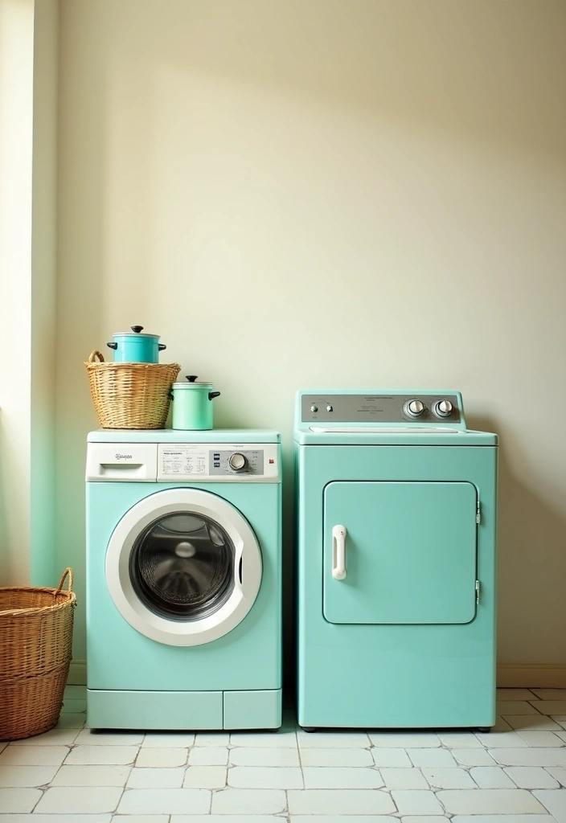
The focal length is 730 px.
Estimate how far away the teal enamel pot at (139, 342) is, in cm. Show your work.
Edge pixels: (106, 345), (166, 346)
True size ≈ 19.7 cm
Size in pixels = √((166 - 106)² + (346 - 345)²) = 60 px
Distance = focal length · true size / size in pixels = 730 · 19.7 / 60 = 239.7 cm
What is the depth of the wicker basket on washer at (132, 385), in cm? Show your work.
Edge pixels: (85, 368), (180, 368)
True size ≈ 30.9 cm
Size in pixels = 180 - 85 = 95 px
Distance = focal length · true size / size in pixels = 730 · 30.9 / 95 = 237.4 cm
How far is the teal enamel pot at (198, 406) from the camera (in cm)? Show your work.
Edge pixels: (194, 375), (194, 431)
True size ≈ 18.1 cm
Size in pixels = 431 - 375 = 56 px
Distance = focal length · true size / size in pixels = 730 · 18.1 / 56 = 235.9 cm
